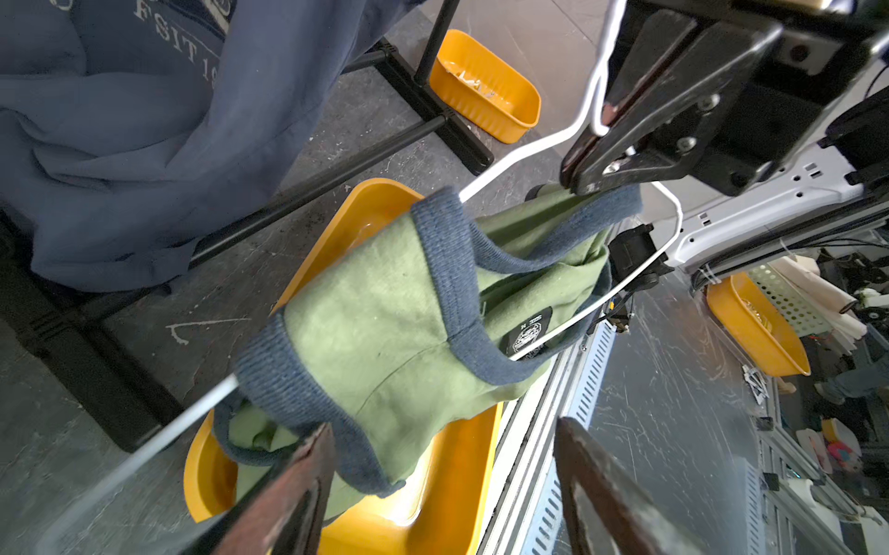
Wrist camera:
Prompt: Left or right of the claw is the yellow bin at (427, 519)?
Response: left

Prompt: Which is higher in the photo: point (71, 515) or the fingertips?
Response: the fingertips

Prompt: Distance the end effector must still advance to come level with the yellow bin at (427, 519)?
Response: approx. 0.11 m

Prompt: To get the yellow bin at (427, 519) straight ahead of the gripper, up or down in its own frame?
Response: down

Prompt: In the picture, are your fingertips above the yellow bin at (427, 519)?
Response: yes

